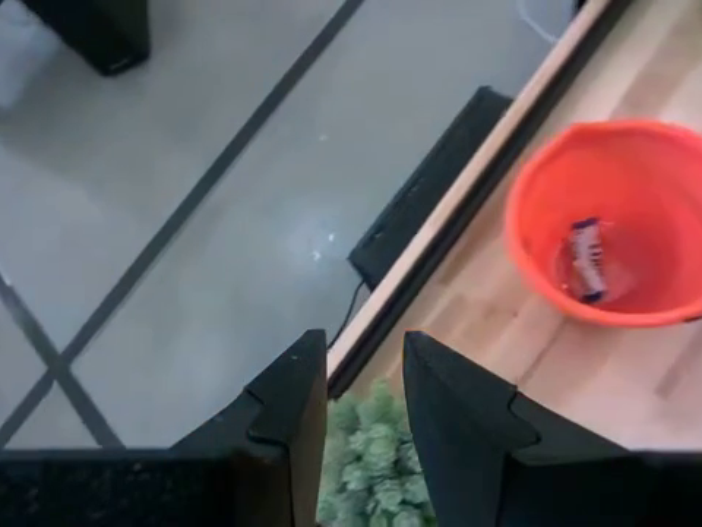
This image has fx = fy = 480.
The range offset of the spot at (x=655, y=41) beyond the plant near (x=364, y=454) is 7 inches.
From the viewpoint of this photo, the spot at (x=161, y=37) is 82 inches away.
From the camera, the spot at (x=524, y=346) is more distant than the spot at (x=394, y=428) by 4 inches.
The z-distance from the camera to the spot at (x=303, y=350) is 4 inches.
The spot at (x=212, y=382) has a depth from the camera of 59 inches.
